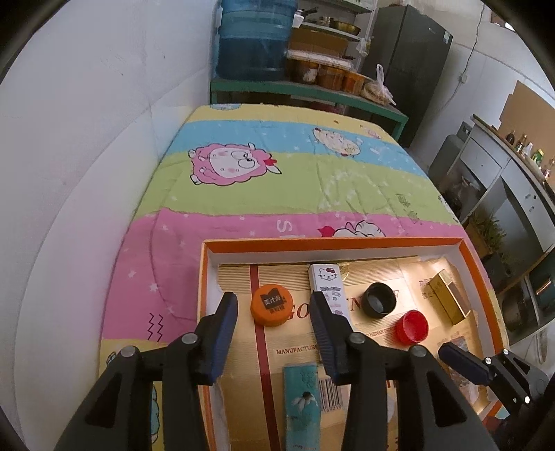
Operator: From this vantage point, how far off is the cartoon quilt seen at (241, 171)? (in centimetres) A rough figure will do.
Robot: 25 centimetres or so.
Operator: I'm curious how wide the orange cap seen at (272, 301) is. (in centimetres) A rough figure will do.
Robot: That'd be about 3 centimetres.
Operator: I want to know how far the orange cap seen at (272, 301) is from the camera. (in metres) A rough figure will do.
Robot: 0.14 metres, roughly.
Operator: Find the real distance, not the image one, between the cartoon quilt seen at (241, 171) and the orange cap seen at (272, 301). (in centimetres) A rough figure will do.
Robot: About 17 centimetres, straight-line.
